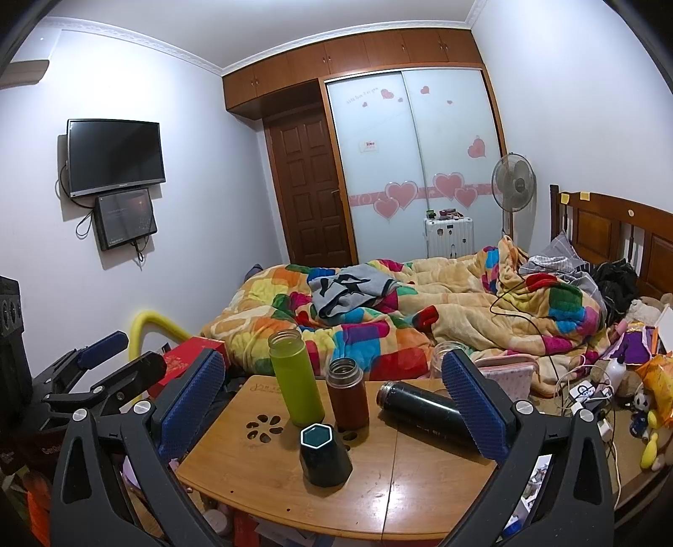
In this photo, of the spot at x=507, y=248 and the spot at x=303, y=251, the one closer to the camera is the spot at x=507, y=248.
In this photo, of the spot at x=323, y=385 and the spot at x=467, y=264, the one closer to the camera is the spot at x=323, y=385.
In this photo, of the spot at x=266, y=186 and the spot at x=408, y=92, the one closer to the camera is the spot at x=408, y=92.
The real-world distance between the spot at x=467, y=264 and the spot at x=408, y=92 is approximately 5.5 ft.
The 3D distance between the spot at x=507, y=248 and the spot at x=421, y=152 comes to 4.7 ft.
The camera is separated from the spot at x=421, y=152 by 6.3 ft.
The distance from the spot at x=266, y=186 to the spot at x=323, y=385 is 9.2 ft.
